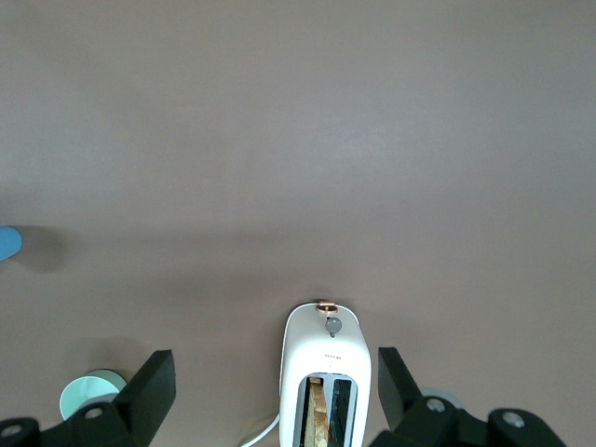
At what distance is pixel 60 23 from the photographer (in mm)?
615

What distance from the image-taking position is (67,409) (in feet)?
2.199

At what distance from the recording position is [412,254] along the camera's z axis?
66.8cm

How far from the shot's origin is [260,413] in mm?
712

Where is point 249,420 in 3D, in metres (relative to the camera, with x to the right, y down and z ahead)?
(-0.102, 0.391, 0.715)

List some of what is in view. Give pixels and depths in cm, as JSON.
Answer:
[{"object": "toaster", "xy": [326, 373], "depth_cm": 53.5}]

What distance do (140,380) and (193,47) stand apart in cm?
62.7

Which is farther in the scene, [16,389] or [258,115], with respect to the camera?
[16,389]

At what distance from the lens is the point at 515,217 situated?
0.658 meters

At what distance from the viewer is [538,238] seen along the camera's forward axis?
66.3 cm

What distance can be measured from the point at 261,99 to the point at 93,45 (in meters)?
0.305

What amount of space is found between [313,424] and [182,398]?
1.102 feet

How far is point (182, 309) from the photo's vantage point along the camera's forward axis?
0.684 m

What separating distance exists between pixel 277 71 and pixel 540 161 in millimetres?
497

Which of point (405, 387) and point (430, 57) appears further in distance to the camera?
point (430, 57)

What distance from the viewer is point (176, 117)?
0.636m

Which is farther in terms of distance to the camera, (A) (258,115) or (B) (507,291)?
(B) (507,291)

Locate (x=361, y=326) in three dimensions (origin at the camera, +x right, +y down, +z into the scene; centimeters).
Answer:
(11.7, 19.4, 68.7)
